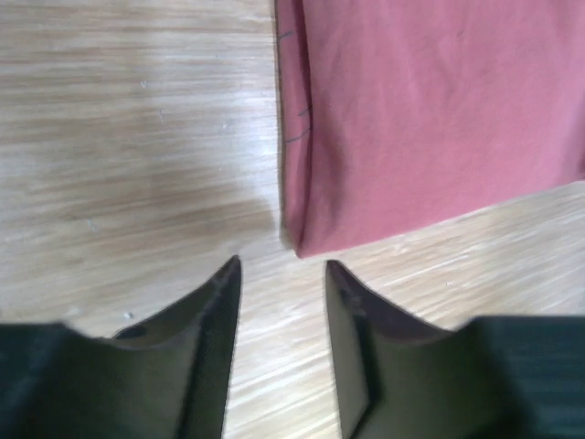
1. Assess if the spot at pixel (442, 246) is at a larger distance from the camera than the spot at pixel (72, 214).
Yes
2. How far into the scene is the spot at pixel (101, 105), counting from the camera?
Close to 4.7 inches.
3. Find the distance between the spot at pixel (385, 73) and the camera.
It's 6.4 inches away.
